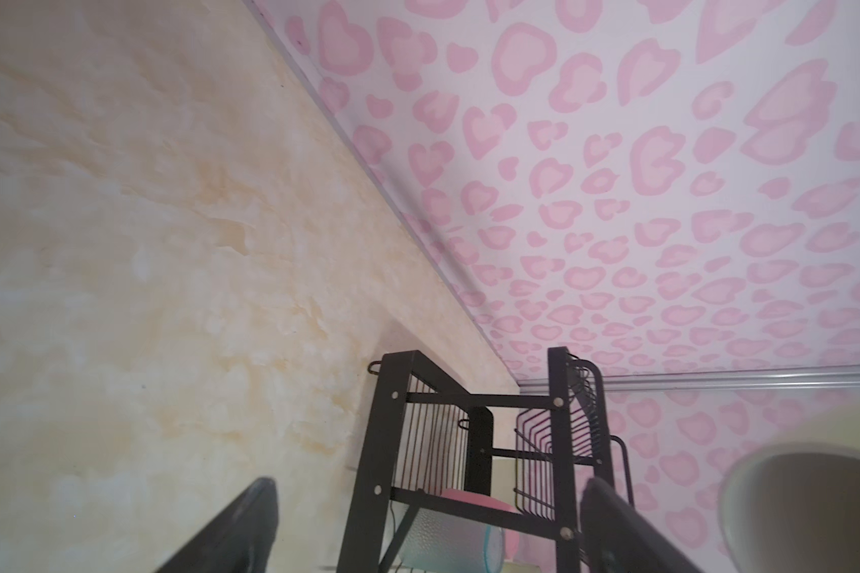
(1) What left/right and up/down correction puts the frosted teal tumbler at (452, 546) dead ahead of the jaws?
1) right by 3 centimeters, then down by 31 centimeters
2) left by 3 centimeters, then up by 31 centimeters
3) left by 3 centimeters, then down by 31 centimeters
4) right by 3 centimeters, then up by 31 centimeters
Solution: 1) right by 3 centimeters, then down by 31 centimeters
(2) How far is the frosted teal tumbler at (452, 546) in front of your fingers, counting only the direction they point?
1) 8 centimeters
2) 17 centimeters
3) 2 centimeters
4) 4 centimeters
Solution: 2) 17 centimeters
